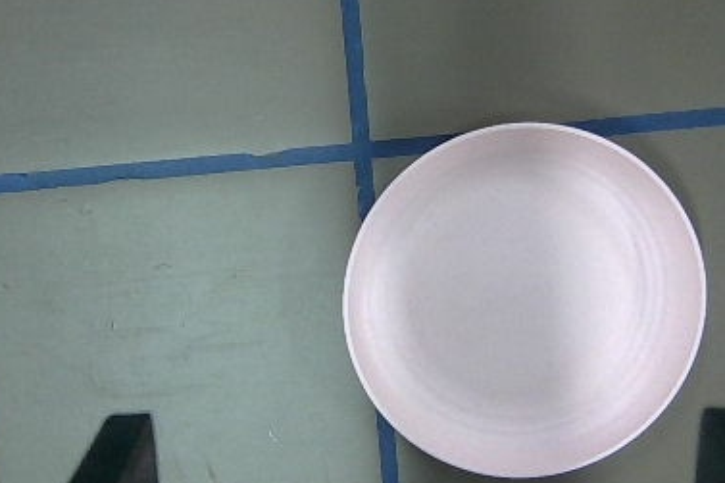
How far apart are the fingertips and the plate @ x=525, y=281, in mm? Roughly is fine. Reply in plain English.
About 354 mm straight-line.
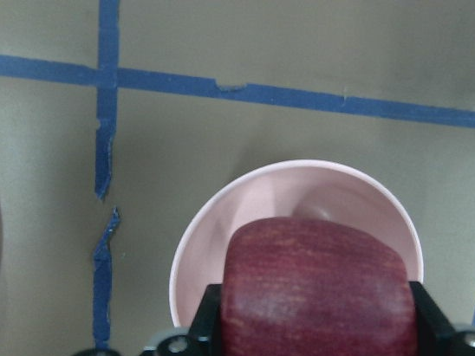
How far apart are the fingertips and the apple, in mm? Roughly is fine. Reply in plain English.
About 37 mm straight-line.
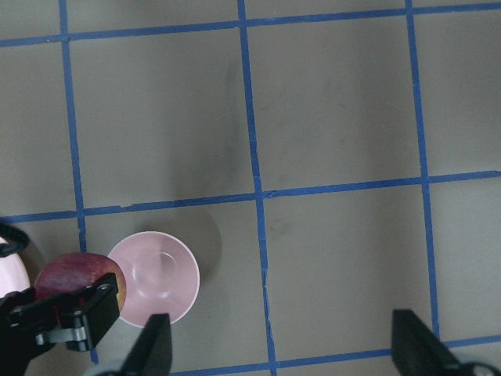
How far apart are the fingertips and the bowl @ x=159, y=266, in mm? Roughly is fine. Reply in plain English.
About 365 mm straight-line.
